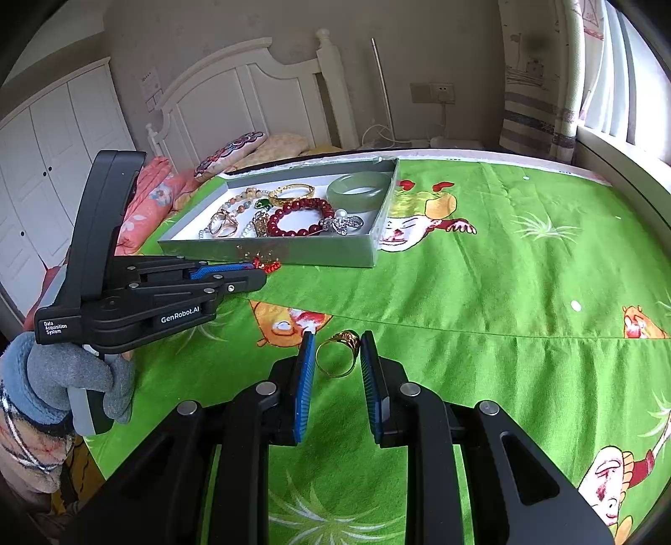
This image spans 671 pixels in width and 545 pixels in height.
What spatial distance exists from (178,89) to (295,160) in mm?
1368

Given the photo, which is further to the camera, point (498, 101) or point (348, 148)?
point (348, 148)

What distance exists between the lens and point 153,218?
93.9cm

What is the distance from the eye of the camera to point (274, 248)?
21.9 cm

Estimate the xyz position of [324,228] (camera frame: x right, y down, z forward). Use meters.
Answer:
(-0.013, -0.048, 0.248)

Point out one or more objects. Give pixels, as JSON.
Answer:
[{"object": "gold ring", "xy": [339, 354]}]

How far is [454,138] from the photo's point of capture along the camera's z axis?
2.854 ft

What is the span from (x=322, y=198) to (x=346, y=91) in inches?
34.74

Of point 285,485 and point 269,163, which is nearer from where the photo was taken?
point 285,485

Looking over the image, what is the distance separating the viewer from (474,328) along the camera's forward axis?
140 mm

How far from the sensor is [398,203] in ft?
0.877

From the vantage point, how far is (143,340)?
0.106m

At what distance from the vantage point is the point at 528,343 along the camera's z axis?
120 millimetres

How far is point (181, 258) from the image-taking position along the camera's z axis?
19.3 centimetres

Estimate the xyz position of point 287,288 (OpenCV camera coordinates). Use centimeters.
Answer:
(-4.1, 0.9, 20.8)

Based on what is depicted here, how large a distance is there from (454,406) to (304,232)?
0.677 ft

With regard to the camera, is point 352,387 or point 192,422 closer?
point 192,422

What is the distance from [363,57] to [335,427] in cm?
116.7
